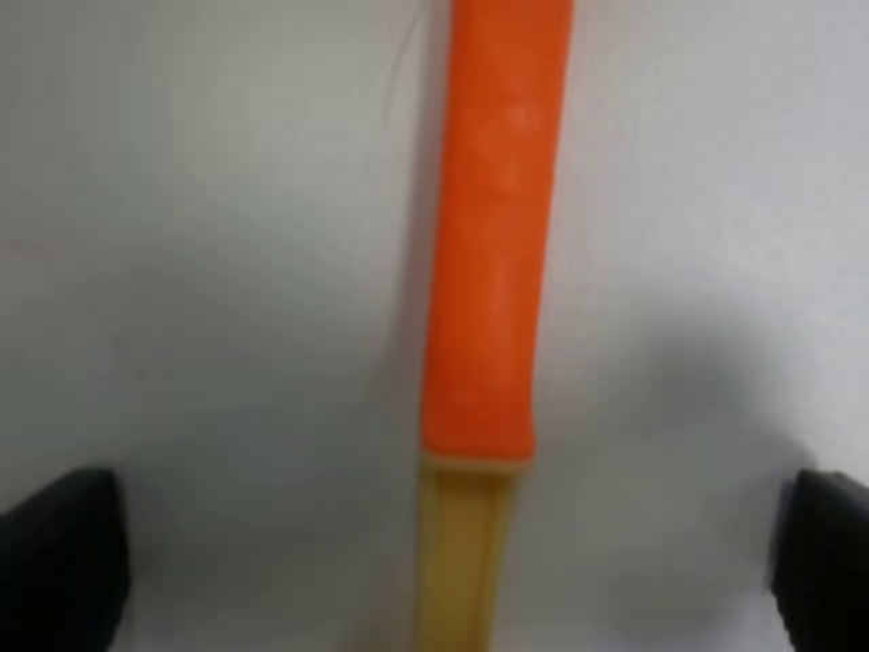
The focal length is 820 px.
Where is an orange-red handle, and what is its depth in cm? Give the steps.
Location: (508, 57)
Opposite edges: (439, 223), (546, 231)
Size in pixels = √((546 - 439)² + (231 - 223)²) = 107 px
Actual size ≈ 1.4 cm
Distance from the camera = focal length × actual size / size in pixels = 820 × 1.4 / 107 = 10.7 cm
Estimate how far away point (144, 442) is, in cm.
11.6
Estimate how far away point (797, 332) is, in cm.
11.3
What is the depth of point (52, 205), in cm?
10.7
